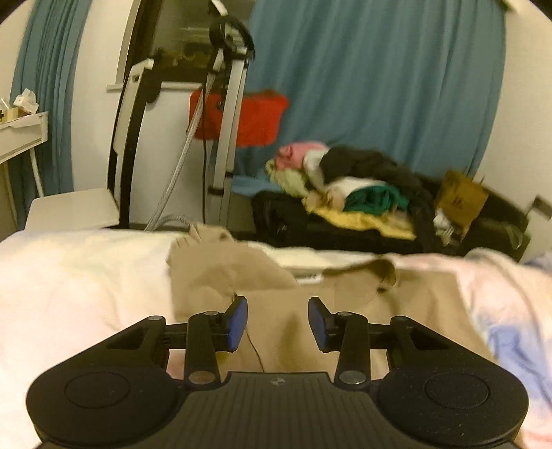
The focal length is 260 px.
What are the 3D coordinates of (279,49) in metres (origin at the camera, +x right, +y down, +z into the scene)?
(-0.001, -0.846, 0.923)

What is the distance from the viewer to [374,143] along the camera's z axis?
4.102ft

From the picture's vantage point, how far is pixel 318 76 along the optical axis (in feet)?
3.454

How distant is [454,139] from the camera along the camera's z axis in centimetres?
121.9

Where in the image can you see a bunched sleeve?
[220, 266]

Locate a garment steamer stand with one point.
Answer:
(228, 103)

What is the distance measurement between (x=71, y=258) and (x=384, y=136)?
4.646 feet

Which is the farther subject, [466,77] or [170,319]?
[466,77]

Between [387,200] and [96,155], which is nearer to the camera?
[387,200]

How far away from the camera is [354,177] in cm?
91.5

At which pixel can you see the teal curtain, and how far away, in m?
[379, 76], 1.049 m

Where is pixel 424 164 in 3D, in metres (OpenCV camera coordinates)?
(0.865, -0.450, 1.322)

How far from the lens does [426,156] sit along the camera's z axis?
1296 millimetres

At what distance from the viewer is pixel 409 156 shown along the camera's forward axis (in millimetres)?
1301

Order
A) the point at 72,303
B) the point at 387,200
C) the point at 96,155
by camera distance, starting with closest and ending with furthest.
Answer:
the point at 72,303 < the point at 387,200 < the point at 96,155

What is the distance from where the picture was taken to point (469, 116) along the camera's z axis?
1129 millimetres

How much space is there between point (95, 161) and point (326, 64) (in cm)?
129.0

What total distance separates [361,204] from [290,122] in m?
0.558

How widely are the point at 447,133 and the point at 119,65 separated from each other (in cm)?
180.8

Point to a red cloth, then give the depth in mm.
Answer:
(252,117), 801 mm

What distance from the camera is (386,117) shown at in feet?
3.869
